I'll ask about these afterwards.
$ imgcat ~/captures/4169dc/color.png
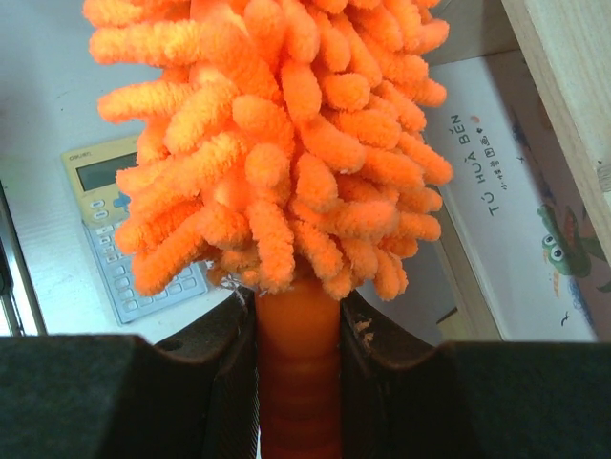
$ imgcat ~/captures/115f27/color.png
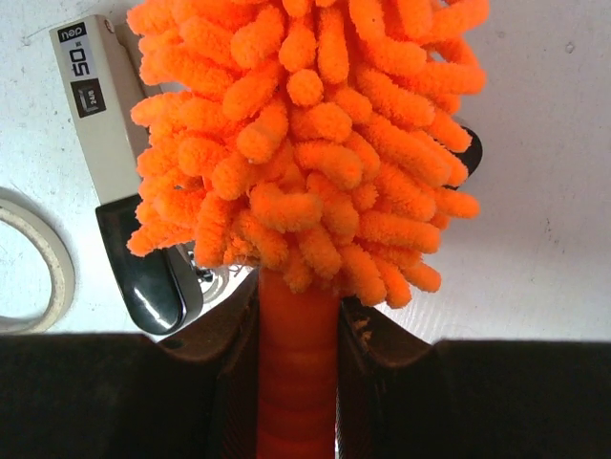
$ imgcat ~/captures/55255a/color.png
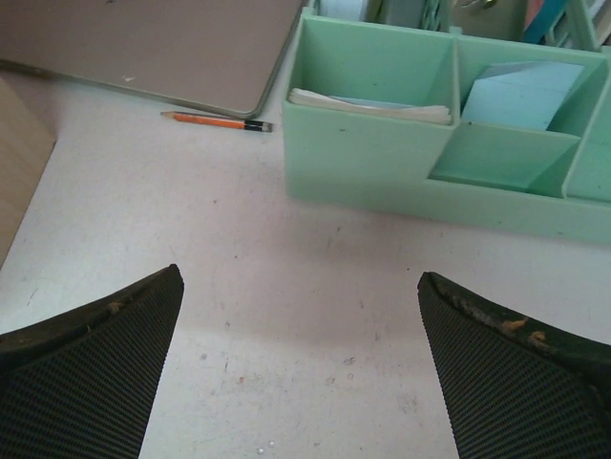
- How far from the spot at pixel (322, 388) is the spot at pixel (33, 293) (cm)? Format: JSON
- {"result_cm": 18.3}
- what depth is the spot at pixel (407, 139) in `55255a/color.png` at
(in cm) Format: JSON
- {"result_cm": 18.7}
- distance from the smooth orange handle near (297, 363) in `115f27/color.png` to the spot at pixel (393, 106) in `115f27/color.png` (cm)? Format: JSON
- {"result_cm": 7.3}
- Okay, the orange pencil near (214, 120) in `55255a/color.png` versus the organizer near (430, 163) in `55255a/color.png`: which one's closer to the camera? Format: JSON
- {"result": "organizer"}
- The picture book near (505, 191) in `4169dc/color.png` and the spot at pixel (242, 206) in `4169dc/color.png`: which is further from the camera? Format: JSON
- {"result": "picture book near (505, 191) in `4169dc/color.png`"}
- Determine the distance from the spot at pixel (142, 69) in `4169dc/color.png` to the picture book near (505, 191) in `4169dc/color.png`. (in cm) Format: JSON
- {"result_cm": 35.5}
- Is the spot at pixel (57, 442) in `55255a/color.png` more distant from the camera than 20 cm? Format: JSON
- {"result": false}
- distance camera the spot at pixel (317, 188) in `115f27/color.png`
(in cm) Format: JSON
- {"result_cm": 9.2}
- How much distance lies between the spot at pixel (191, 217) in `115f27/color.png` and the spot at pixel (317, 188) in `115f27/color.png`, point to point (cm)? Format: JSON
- {"result_cm": 3.2}
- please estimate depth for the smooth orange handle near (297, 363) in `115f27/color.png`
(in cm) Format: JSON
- {"result_cm": 10.7}
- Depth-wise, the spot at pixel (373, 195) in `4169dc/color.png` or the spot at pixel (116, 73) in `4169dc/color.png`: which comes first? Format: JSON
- {"result": "spot at pixel (373, 195) in `4169dc/color.png`"}
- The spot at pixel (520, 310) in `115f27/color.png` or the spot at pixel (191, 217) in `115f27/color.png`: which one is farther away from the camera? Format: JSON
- {"result": "spot at pixel (520, 310) in `115f27/color.png`"}
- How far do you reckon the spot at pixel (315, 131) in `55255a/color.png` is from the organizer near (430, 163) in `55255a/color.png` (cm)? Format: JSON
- {"result_cm": 6.3}
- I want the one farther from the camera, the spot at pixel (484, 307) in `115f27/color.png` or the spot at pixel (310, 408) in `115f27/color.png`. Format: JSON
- {"result": "spot at pixel (484, 307) in `115f27/color.png`"}
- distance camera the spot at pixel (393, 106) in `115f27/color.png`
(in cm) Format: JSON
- {"result_cm": 9.2}
